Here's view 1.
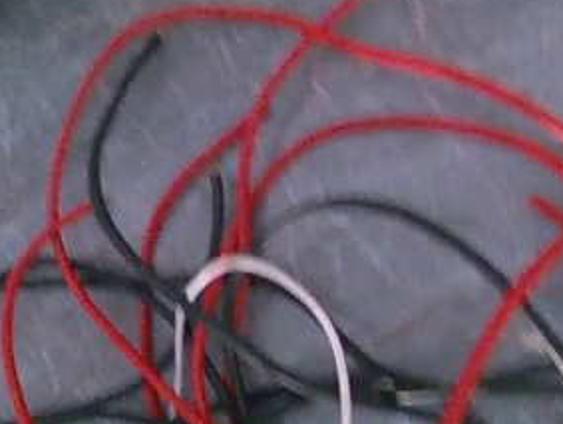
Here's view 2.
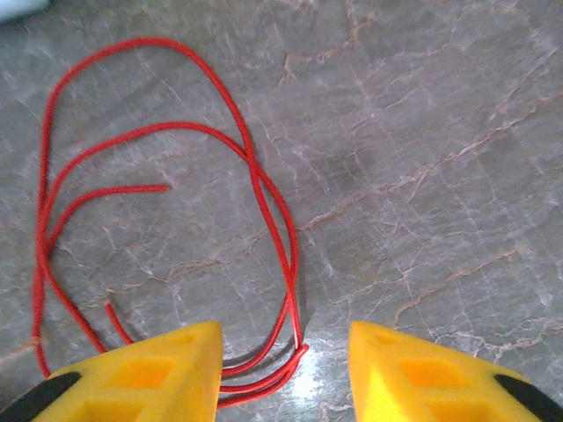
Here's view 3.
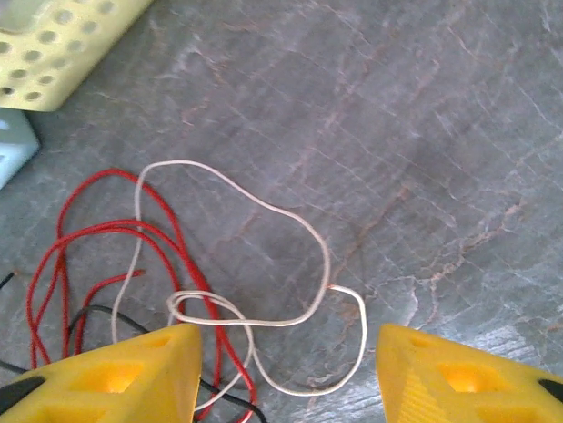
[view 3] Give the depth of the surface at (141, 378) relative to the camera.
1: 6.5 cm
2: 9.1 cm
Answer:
1
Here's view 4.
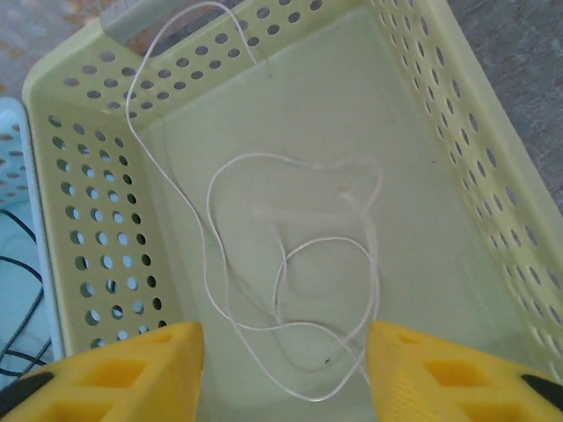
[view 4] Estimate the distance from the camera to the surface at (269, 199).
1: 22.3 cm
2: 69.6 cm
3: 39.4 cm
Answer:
1
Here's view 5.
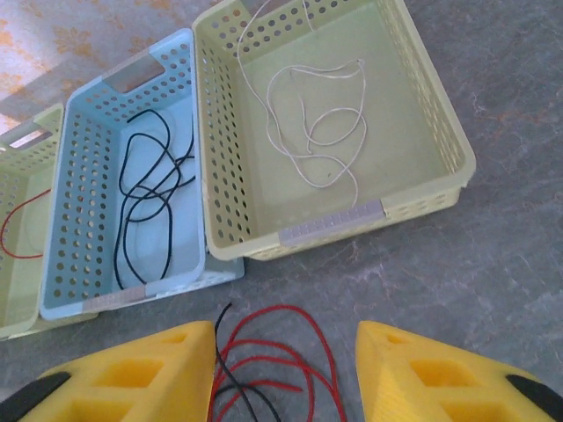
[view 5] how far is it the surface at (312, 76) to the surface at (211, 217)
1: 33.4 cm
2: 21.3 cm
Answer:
2
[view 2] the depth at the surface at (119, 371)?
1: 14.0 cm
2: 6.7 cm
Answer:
2
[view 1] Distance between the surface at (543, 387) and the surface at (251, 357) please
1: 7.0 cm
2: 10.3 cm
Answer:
1
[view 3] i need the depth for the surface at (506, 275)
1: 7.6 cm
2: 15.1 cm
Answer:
2
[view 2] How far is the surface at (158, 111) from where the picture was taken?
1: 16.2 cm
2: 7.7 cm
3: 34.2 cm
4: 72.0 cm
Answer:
1
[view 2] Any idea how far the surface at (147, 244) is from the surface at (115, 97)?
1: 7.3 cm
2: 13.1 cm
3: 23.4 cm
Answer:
1
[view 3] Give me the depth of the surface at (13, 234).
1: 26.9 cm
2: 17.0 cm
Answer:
1
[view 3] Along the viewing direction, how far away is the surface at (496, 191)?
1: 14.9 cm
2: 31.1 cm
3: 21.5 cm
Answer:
1
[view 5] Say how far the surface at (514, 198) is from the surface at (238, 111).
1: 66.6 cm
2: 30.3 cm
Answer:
2
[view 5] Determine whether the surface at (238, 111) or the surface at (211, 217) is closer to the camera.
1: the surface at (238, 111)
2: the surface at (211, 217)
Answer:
2
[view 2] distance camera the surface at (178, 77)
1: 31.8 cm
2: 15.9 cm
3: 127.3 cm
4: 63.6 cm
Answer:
2
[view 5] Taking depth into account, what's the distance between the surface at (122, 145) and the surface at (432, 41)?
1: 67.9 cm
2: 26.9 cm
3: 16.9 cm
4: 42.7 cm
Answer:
4
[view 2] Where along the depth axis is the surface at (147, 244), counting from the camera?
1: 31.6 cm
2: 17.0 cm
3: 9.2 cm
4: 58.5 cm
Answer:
2
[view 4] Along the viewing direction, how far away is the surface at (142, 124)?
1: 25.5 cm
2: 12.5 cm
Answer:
1
